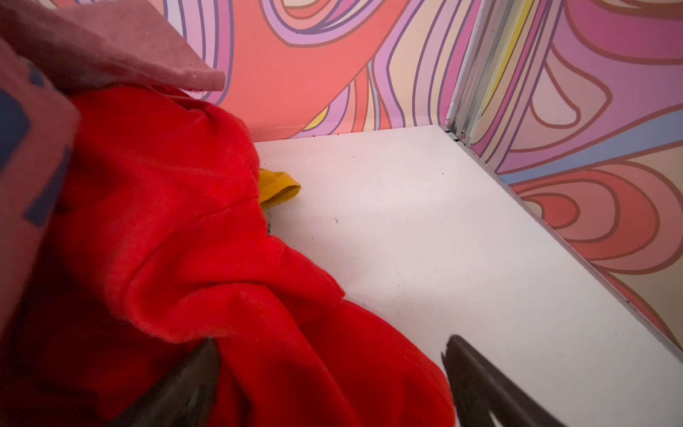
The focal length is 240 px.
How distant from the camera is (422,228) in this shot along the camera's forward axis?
24.4 cm

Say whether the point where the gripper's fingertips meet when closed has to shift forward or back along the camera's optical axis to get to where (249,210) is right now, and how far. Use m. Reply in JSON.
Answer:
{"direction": "forward", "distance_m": 0.021}

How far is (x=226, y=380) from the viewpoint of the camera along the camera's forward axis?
3.71 inches

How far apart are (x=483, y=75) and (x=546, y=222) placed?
0.731 ft

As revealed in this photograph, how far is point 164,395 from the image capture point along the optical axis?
6.6 centimetres

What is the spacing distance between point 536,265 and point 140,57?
1.020ft

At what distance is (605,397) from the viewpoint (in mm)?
146

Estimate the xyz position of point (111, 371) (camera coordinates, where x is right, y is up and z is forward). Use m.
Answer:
(-0.079, -0.054, 0.087)

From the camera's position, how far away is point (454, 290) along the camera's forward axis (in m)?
0.195

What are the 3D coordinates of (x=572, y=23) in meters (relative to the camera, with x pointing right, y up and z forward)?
(0.261, 0.189, 0.256)

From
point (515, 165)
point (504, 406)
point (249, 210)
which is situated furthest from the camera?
point (515, 165)

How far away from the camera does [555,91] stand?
11.00 inches

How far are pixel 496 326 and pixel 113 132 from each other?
0.819ft

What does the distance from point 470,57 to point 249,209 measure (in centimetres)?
42.3

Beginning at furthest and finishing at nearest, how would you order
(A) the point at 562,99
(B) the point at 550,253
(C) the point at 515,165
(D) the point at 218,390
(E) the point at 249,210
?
(C) the point at 515,165 > (A) the point at 562,99 > (B) the point at 550,253 > (E) the point at 249,210 > (D) the point at 218,390

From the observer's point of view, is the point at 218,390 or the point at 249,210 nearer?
the point at 218,390

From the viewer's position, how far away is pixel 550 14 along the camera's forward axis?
0.905ft

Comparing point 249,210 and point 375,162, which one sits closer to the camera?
point 249,210

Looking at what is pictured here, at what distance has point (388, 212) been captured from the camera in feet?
0.858

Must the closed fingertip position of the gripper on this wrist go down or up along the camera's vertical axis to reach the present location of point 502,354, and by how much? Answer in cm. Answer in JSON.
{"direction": "down", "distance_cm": 4.0}

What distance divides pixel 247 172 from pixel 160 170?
4.0 centimetres

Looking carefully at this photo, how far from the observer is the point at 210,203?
0.097 m

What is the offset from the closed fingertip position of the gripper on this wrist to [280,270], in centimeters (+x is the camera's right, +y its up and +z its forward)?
(-2.1, 2.6, 1.6)

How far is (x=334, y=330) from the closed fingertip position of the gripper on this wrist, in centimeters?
5.4

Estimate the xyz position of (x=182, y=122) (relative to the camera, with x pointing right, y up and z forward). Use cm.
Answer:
(-7.8, 4.5, 12.7)

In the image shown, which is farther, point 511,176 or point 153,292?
point 511,176

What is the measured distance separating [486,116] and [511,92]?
0.052m
